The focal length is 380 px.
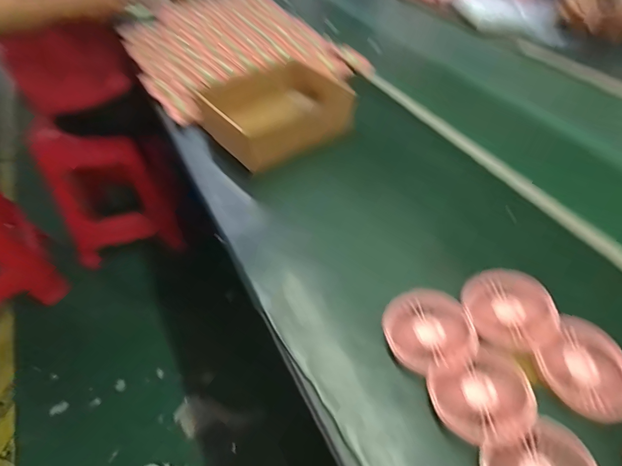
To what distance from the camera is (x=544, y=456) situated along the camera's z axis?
306 mm

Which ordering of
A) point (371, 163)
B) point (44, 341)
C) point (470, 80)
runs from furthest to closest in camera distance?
point (470, 80) > point (44, 341) > point (371, 163)

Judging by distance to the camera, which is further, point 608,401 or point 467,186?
point 467,186

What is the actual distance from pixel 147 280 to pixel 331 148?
3.106 feet

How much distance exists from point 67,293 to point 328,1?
1.412m

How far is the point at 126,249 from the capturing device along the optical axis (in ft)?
4.353

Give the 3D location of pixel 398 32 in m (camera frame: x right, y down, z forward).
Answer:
(0.315, -0.723, 1.362)

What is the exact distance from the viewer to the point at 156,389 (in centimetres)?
107.6

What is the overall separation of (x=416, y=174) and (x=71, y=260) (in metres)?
1.155

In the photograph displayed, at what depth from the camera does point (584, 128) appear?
116.8cm

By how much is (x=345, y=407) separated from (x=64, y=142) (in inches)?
47.20

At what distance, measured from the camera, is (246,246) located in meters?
0.521

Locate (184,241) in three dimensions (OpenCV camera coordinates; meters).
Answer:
(-0.423, 0.027, 1.316)

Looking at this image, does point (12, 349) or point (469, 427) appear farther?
point (12, 349)

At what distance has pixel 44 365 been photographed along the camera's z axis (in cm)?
108.2

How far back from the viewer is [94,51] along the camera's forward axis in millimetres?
1047

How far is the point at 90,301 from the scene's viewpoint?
1234mm

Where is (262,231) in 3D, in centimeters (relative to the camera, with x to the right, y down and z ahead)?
(-6.7, -0.3, 53.7)

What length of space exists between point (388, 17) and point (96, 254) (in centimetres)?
130.9

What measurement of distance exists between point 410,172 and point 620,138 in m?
0.960

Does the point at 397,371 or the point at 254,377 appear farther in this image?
the point at 254,377

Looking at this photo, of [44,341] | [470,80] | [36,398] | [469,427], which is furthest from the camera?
[470,80]

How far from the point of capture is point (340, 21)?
152.6 centimetres
